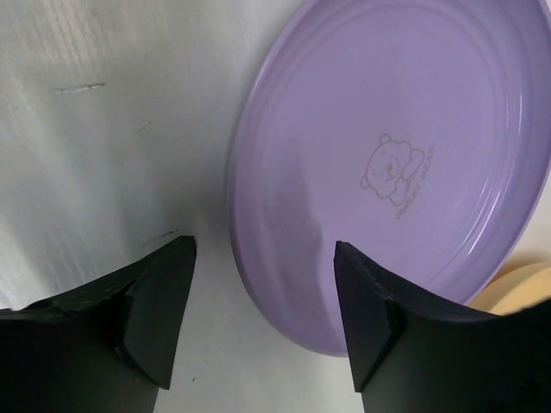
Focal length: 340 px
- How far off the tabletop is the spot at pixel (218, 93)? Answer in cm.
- 0.0 cm
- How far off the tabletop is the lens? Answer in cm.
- 14.2 cm
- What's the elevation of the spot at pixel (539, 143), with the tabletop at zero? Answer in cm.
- 2.0 cm
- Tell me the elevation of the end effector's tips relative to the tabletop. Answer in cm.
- 1.5 cm
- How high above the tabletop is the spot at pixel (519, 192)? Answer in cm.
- 1.8 cm
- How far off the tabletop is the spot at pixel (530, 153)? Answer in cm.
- 1.8 cm
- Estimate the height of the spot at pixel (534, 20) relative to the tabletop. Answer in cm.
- 2.1 cm
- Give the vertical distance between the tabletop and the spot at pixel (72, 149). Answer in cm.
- 0.0 cm
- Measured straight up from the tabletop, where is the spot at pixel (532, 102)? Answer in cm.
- 1.7 cm
